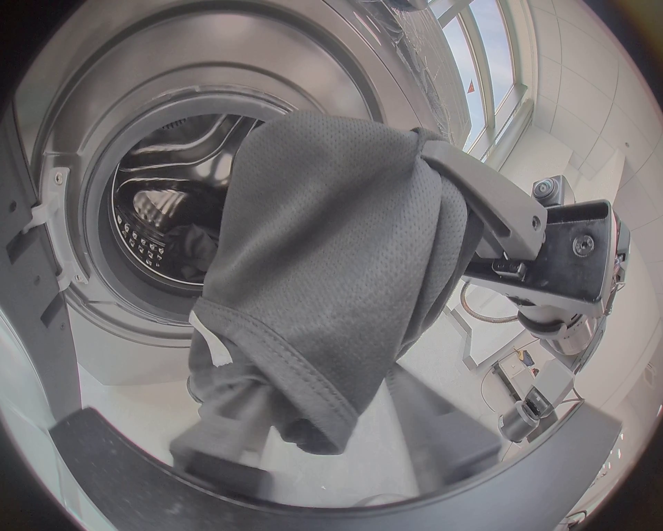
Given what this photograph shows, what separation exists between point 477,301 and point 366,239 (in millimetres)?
2488

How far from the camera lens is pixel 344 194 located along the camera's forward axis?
6.5 cm

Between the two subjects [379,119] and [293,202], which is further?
[379,119]

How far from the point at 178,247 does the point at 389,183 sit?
14.46 inches

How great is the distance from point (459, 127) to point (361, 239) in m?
0.339

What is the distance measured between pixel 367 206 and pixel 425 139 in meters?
0.045

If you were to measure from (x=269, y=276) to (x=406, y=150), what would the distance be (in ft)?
0.249

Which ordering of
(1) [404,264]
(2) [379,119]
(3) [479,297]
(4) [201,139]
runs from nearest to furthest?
(1) [404,264] → (2) [379,119] → (4) [201,139] → (3) [479,297]

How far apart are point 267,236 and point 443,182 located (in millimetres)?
75

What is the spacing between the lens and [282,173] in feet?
0.205

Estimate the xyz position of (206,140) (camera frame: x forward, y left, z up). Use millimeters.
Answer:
(277, 257, 258)

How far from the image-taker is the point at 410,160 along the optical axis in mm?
64

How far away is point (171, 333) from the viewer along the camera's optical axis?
218mm

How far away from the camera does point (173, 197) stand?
0.319 metres

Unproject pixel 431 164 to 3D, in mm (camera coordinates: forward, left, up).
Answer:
(65, -43, 43)

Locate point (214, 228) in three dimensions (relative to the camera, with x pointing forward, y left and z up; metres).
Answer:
(0.346, 0.255, 0.080)

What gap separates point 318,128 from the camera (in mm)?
56

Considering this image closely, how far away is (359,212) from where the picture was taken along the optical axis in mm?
68

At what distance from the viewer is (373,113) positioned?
153mm

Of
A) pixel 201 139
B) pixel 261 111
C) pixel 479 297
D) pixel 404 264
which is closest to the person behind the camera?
pixel 404 264

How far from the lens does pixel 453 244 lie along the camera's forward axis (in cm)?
6.1

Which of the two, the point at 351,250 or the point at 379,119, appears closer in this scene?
the point at 351,250
